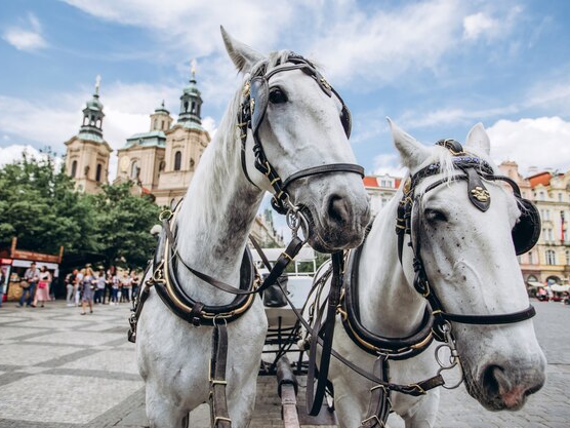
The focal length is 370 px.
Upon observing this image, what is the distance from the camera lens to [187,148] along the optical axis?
5227 centimetres

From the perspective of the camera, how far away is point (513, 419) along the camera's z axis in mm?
4509

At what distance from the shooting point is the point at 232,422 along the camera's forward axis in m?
1.85

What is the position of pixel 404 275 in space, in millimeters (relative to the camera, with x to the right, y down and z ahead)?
(620, 319, 1934)

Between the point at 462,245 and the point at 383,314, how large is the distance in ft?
2.66

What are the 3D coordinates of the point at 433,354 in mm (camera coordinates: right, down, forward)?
(867, 822, 2182)

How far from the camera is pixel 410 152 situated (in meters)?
1.92

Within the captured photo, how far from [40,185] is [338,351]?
27.7 m

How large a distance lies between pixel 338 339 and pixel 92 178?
62.2m

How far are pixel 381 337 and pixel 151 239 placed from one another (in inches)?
1228

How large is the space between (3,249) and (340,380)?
2176 centimetres

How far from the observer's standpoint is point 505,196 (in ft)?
5.04

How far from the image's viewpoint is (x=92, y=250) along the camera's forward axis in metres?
26.3

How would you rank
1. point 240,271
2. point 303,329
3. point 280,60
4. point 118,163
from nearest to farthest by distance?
point 280,60 < point 240,271 < point 303,329 < point 118,163

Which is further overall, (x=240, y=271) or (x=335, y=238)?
(x=240, y=271)

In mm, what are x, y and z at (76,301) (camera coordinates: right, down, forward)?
(-10842, 4523, 18994)

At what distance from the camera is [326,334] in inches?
79.9

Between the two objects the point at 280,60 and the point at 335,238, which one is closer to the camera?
the point at 335,238

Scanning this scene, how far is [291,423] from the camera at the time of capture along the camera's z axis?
208 centimetres

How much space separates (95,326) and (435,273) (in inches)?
487

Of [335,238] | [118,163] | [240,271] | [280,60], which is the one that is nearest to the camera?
[335,238]

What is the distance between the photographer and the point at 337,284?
211 cm

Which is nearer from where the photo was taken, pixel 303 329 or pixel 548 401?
pixel 303 329
